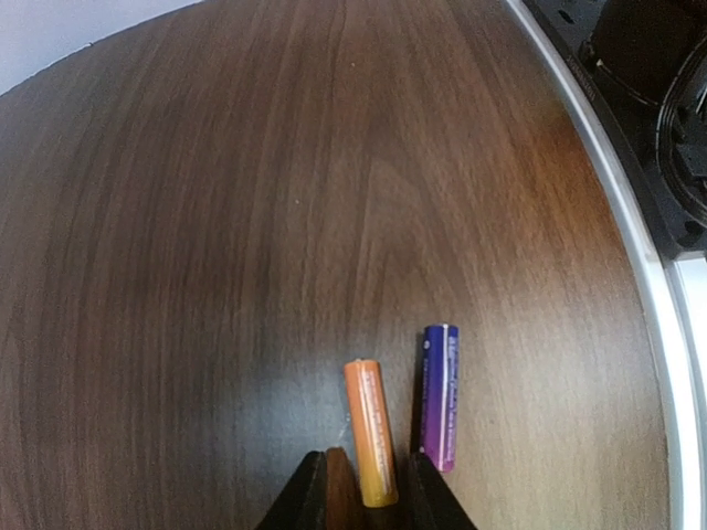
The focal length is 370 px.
1. Between the purple battery @ [439, 394] and the metal rail @ [620, 210], which has the smaller pixel column number, counting from the image's left edge: the purple battery @ [439, 394] or the metal rail @ [620, 210]?
the purple battery
2. Suppose this picture is shown in a mirrored, selfie-style preview. Does the metal rail @ [620, 210] appear on the left or right side of the purple battery @ [439, 394]?
left
